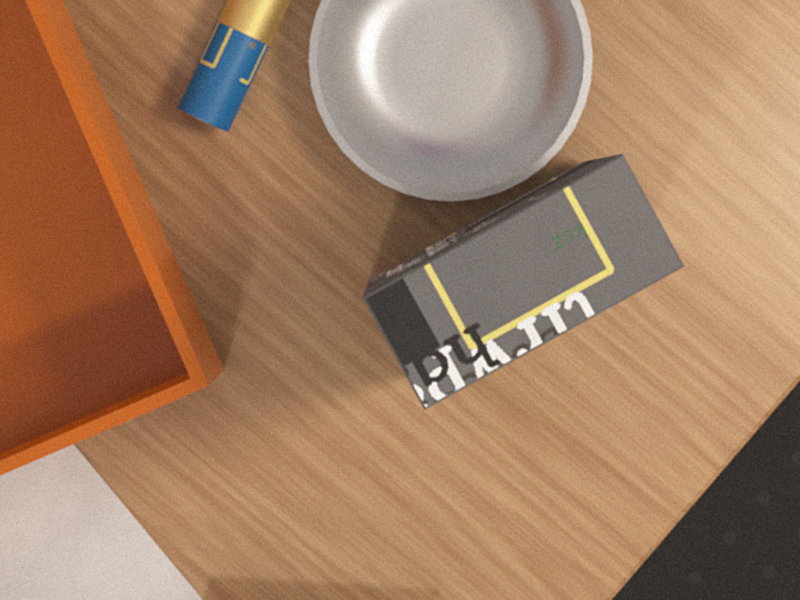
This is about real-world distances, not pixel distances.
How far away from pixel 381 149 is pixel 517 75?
5.8 cm

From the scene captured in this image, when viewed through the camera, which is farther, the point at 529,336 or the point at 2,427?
the point at 2,427

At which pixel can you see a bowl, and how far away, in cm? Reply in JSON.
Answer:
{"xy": [450, 88], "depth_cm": 90.5}

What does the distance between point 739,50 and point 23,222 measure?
27.6 cm

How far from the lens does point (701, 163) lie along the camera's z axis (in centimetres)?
91.0

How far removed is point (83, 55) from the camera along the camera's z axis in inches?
35.21

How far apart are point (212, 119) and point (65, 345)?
103 millimetres

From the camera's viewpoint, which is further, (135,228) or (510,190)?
(510,190)

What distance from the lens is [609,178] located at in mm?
748

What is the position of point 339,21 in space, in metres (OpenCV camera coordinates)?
(-0.022, -0.103, 0.895)

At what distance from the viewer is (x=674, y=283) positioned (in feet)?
2.99

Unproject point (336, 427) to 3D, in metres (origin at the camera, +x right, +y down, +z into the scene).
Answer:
(-0.024, 0.048, 0.914)

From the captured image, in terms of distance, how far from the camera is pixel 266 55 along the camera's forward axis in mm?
908

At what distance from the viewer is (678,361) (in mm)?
913

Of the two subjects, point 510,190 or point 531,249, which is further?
point 510,190

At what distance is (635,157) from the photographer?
0.91m

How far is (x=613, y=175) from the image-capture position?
748 mm

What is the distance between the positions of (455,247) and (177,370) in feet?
0.63
